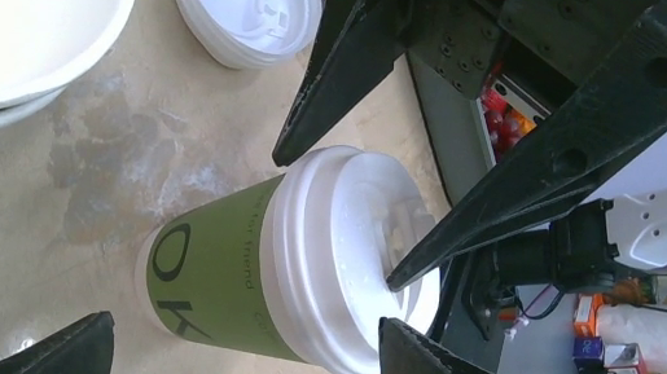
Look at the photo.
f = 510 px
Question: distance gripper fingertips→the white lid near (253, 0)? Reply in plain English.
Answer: From the fingertips, the distance to the white lid near (253, 0) comes to 233 millimeters.

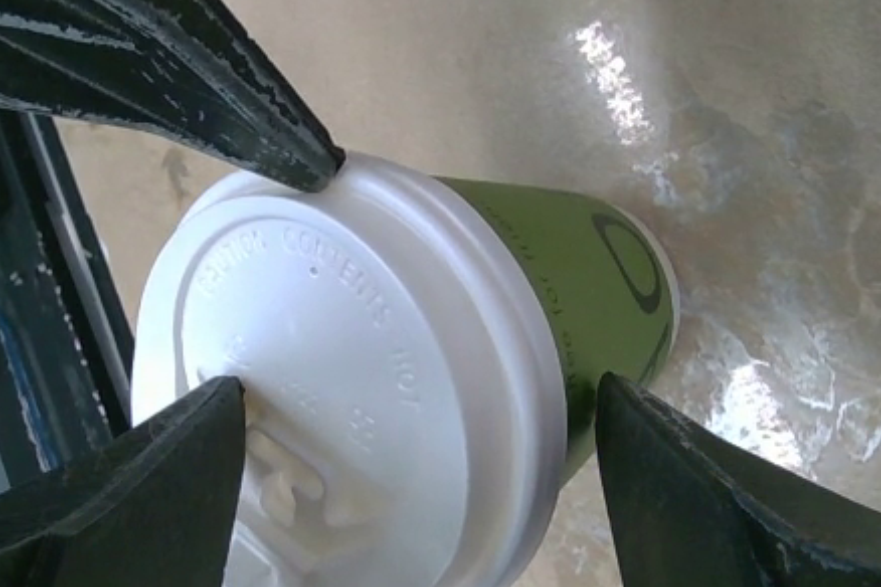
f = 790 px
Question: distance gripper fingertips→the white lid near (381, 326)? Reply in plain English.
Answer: From the fingertips, the distance to the white lid near (381, 326) comes to 32 millimeters.

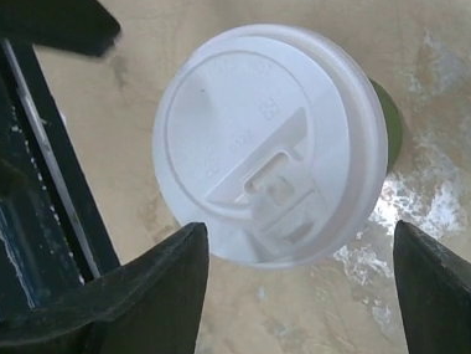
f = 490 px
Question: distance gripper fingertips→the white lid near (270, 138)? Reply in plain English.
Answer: From the fingertips, the distance to the white lid near (270, 138) comes to 36 millimeters.

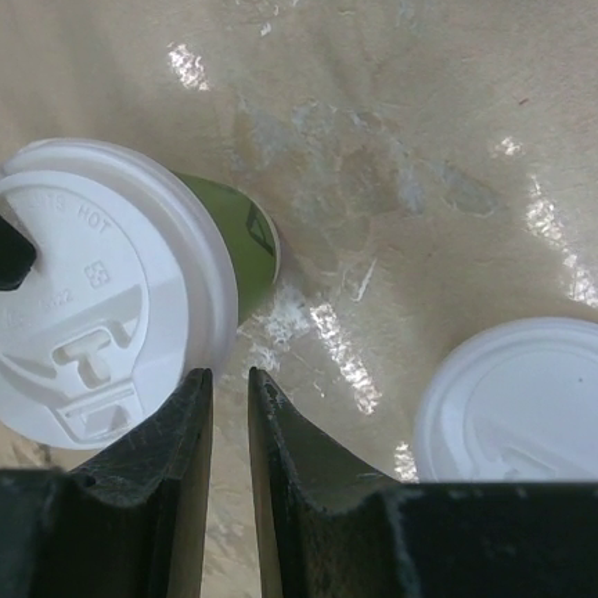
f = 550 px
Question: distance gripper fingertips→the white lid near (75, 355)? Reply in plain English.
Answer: From the fingertips, the distance to the white lid near (75, 355) comes to 43 millimeters.

